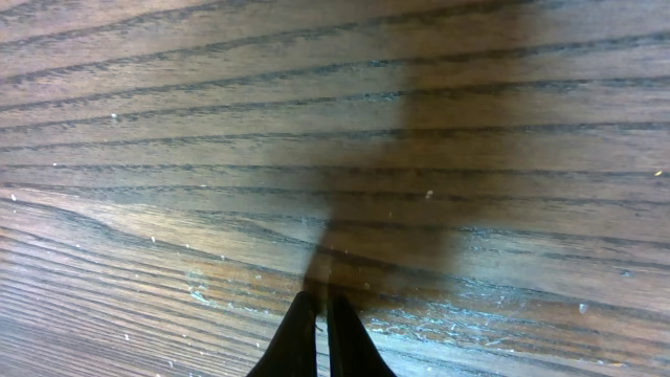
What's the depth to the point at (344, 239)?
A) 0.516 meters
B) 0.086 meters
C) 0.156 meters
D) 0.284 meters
B
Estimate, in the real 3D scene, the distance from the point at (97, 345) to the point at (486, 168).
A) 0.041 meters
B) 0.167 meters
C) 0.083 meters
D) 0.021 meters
B
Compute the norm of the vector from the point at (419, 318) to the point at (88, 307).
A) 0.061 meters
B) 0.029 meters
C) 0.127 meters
C
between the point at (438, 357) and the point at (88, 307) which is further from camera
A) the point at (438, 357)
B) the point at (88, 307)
B
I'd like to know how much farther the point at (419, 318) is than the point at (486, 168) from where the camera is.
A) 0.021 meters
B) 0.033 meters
A
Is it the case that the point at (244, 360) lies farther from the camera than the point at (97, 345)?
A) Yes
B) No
B
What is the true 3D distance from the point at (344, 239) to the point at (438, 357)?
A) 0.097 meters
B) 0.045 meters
B
